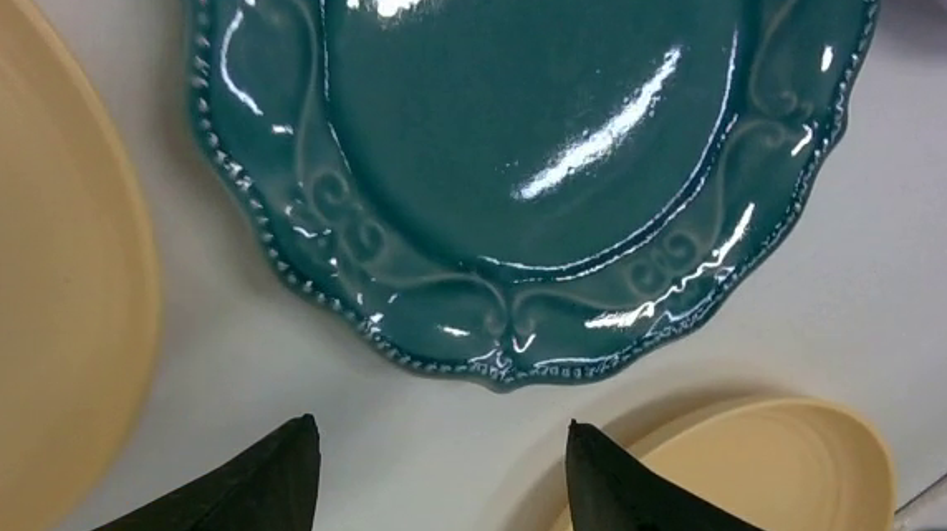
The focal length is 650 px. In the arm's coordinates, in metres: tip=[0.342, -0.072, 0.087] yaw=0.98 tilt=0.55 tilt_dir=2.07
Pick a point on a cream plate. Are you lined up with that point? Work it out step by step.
Cream plate: at (48, 260)
Where the gripper would land: (404, 352)
Offset right in the picture ≈ -0.093 m
Offset up in the picture ≈ 0.034 m
Picture right, in the arm's axes = (cos(yaw), sin(yaw)) = (cos(0.98), sin(0.98)) = (0.557, 0.830)
Picture up, in the arm's axes = (-sin(yaw), cos(yaw)) = (-0.830, 0.557)
Move = offset right * picture right + offset up * picture up = -0.093 * (0.557, 0.830) + 0.034 * (-0.830, 0.557) = (-0.080, -0.058) m
Target = tip + move = (0.342, -0.072) + (-0.080, -0.058) = (0.262, -0.130) m
Length of the move = sqrt((-0.080)^2 + (-0.058)^2) = 0.099 m
Lined up (within 0.02 m)? 0.099 >= 0.02, so no
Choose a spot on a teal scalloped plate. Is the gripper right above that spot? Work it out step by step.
Teal scalloped plate: at (523, 164)
Where the gripper would land: (404, 352)
Offset right in the picture ≈ 0.043 m
Offset up in the picture ≈ 0.053 m
Picture right, in the arm's axes = (cos(yaw), sin(yaw)) = (cos(0.98), sin(0.98)) = (0.557, 0.830)
Picture up, in the arm's axes = (-sin(yaw), cos(yaw)) = (-0.830, 0.557)
Move = offset right * picture right + offset up * picture up = 0.043 * (0.557, 0.830) + 0.053 * (-0.830, 0.557) = (-0.020, 0.065) m
Target = tip + move = (0.342, -0.072) + (-0.020, 0.065) = (0.322, -0.007) m
Length of the move = sqrt((-0.020)^2 + 0.065^2) = 0.068 m
Lined up (within 0.02 m)? 0.068 >= 0.02, so no
